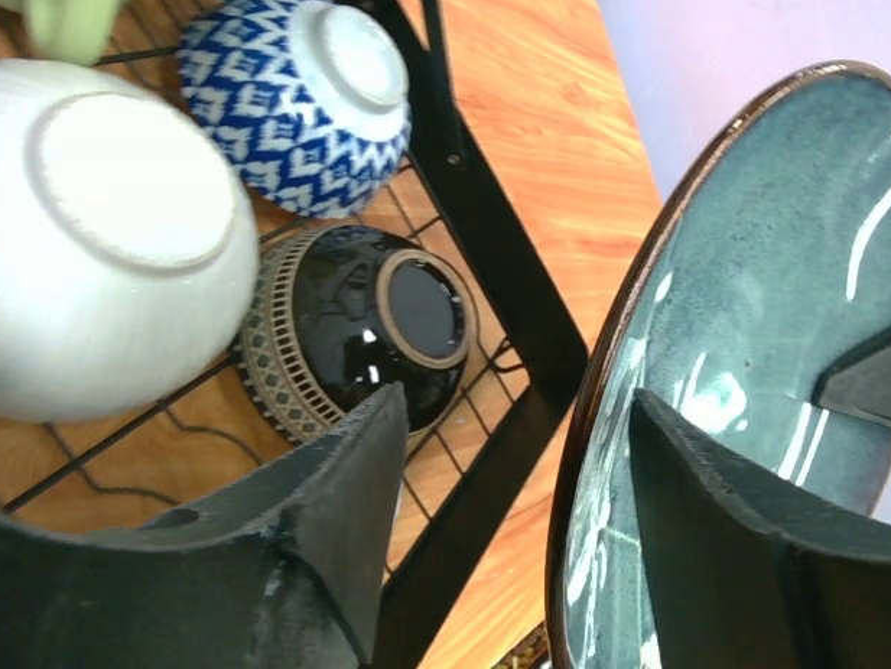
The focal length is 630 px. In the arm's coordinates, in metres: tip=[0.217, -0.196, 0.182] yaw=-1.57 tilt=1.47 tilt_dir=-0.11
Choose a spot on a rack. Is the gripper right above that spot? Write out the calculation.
Rack: at (81, 477)
Going straight down, the gripper lands at: (518, 400)
Gap right in the image ≈ -0.043 m
Gap up in the image ≈ 0.000 m
Image right, in the arm's axes = (cos(yaw), sin(yaw)) = (cos(-1.57), sin(-1.57)) = (0.001, -1.000)
Image up, in the arm's axes = (-sin(yaw), cos(yaw)) = (1.000, 0.001)
Move = gap right × image right + gap up × image up = -0.043 × (0.001, -1.000) + 0.000 × (1.000, 0.001) = (0.000, 0.043) m
Target = tip + move = (0.217, -0.196) + (0.000, 0.043) = (0.217, -0.153) m
Length of the move = √(0.000² + 0.043²) = 0.043 m
Lined up (within 0.02 m)? 0.043 ≥ 0.02, so no
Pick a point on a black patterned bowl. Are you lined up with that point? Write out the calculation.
Black patterned bowl: at (361, 321)
Going straight down, the gripper lands at: (518, 400)
Gap right in the image ≈ 0.015 m, after correcting for the viewing angle (in raw pixels, the point is left of the landing spot)
Gap up in the image ≈ 0.065 m
Image right, in the arm's axes = (cos(yaw), sin(yaw)) = (cos(-1.57), sin(-1.57)) = (0.001, -1.000)
Image up, in the arm's axes = (-sin(yaw), cos(yaw)) = (1.000, 0.001)
Move = gap right × image right + gap up × image up = 0.015 × (0.001, -1.000) + 0.065 × (1.000, 0.001) = (0.065, -0.015) m
Target = tip + move = (0.217, -0.196) + (0.065, -0.015) = (0.282, -0.211) m
Length of the move = √(0.065² + (-0.015)²) = 0.067 m
Lined up (within 0.02 m)? 0.067 ≥ 0.02, so no
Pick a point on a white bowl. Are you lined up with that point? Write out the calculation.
White bowl: at (81, 229)
Going straight down, the gripper lands at: (518, 400)
Gap right in the image ≈ -0.082 m
Gap up in the image ≈ 0.043 m
Image right, in the arm's axes = (cos(yaw), sin(yaw)) = (cos(-1.57), sin(-1.57)) = (0.001, -1.000)
Image up, in the arm's axes = (-sin(yaw), cos(yaw)) = (1.000, 0.001)
Move = gap right × image right + gap up × image up = -0.082 × (0.001, -1.000) + 0.043 × (1.000, 0.001) = (0.043, 0.082) m
Target = tip + move = (0.217, -0.196) + (0.043, 0.082) = (0.260, -0.114) m
Length of the move = √(0.043² + 0.082²) = 0.093 m
Lined up (within 0.02 m)? 0.093 ≥ 0.02, so no
